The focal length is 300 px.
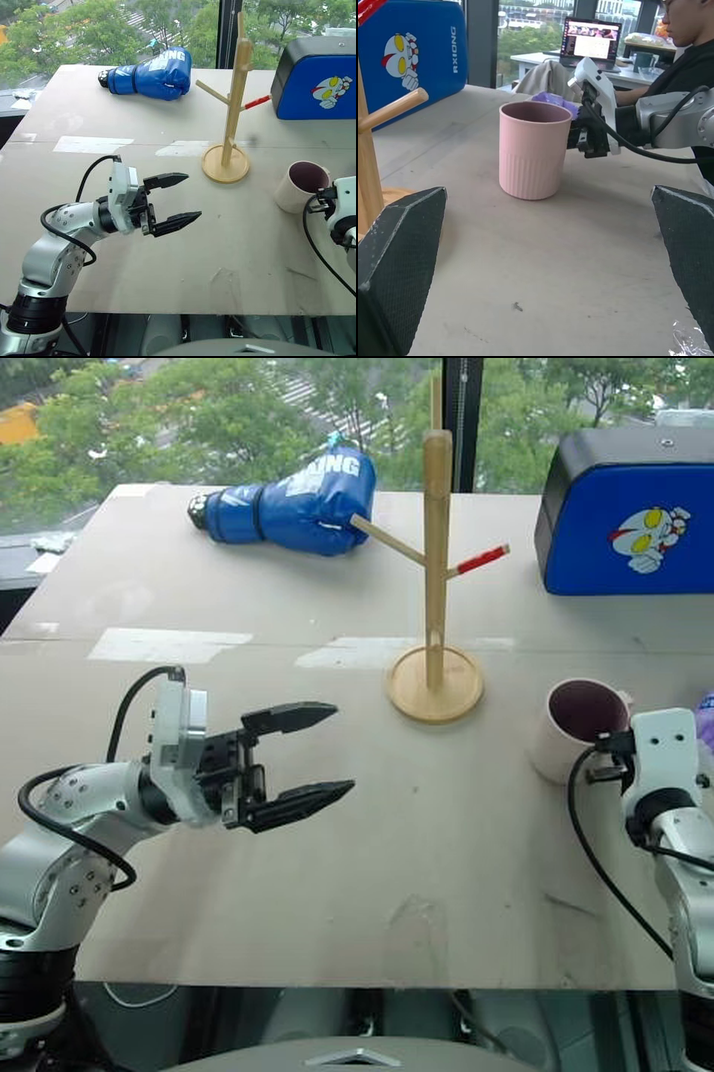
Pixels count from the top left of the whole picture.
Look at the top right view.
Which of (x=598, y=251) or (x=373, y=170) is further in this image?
(x=598, y=251)

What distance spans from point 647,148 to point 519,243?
0.177m

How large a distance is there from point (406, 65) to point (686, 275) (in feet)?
1.565

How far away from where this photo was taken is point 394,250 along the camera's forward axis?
0.206 ft

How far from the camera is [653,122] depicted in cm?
30.6

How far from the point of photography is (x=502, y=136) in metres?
0.299

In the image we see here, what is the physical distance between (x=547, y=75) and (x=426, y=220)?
109.9 centimetres

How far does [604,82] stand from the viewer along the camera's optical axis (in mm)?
307

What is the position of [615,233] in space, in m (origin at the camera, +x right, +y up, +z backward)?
(0.078, -0.054, -0.290)

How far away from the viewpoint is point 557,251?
0.260 meters

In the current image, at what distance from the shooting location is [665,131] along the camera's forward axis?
1.003ft

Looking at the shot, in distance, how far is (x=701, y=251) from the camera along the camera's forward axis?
0.244 feet

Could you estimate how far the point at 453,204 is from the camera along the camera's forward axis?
0.302 meters

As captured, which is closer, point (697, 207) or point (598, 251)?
point (697, 207)

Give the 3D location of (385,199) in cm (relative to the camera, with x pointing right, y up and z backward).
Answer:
(-14.5, -2.1, -27.8)

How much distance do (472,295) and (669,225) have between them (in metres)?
0.161

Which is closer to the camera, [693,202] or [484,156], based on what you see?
[693,202]

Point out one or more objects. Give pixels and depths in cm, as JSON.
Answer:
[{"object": "person", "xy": [709, 44], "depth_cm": 84.7}]
